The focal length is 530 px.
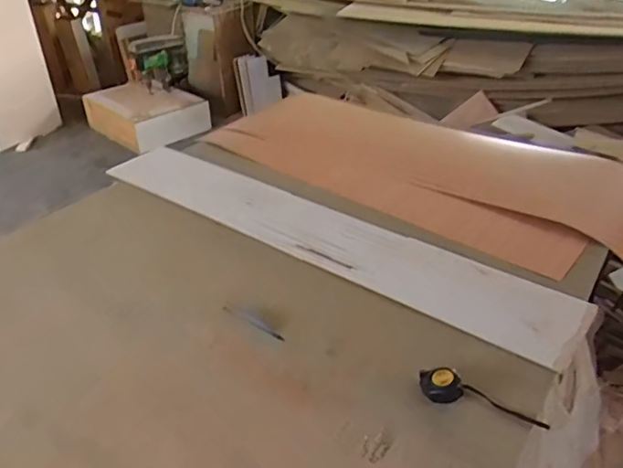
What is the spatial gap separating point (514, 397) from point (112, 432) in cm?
63.1

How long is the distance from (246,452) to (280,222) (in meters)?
0.61

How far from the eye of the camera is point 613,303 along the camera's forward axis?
1581mm

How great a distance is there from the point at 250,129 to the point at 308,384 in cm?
112.0

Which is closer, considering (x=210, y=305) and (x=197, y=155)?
(x=210, y=305)

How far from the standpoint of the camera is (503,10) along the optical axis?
2.61 meters

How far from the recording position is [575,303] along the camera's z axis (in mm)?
1025

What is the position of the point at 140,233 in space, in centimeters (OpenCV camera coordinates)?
(-41.5, -0.1, 129.1)

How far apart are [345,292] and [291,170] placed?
0.83 m

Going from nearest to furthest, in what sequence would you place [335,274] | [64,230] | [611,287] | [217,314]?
[217,314] → [335,274] → [64,230] → [611,287]

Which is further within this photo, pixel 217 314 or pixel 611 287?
pixel 611 287

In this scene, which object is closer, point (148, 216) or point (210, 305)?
point (210, 305)

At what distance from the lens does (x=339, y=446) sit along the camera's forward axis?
32.01 inches

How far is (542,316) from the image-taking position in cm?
103.8

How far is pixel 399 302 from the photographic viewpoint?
3.438 ft

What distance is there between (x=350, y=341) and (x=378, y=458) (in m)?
0.27

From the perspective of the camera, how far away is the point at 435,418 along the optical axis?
84.0 centimetres

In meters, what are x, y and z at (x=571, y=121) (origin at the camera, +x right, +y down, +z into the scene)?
(1.095, -0.475, 2.246)

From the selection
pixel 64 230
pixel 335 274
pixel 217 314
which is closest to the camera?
pixel 217 314

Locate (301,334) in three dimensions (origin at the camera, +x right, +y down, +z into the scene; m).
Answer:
(-0.019, 0.193, 1.029)

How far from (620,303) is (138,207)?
1412 millimetres

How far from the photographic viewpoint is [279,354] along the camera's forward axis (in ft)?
3.18

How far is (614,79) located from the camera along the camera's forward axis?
1.96 metres
